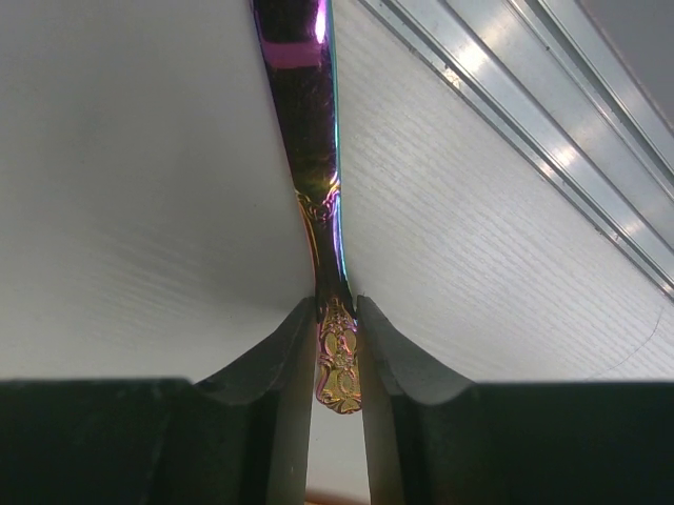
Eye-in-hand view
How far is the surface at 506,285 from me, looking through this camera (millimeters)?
Depth: 160 millimeters.
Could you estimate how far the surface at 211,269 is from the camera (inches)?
About 5.3 inches.
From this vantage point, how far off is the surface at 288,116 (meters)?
Estimated at 0.109 meters.
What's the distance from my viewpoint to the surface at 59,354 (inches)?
The camera is 5.6 inches from the surface at 59,354.
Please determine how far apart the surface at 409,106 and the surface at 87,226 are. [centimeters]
Somewhere around 9.9 centimeters.
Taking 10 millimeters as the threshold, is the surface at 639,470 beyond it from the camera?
yes
